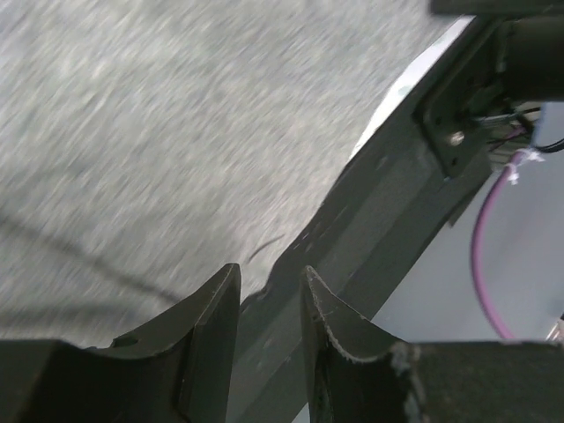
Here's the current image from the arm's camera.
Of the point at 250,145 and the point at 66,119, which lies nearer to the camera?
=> the point at 66,119
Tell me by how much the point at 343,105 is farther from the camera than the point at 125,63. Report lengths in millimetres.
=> 67 mm
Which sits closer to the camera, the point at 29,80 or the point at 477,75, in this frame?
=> the point at 29,80
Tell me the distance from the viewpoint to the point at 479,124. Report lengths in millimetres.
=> 250 mm
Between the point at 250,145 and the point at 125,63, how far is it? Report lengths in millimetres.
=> 65 mm
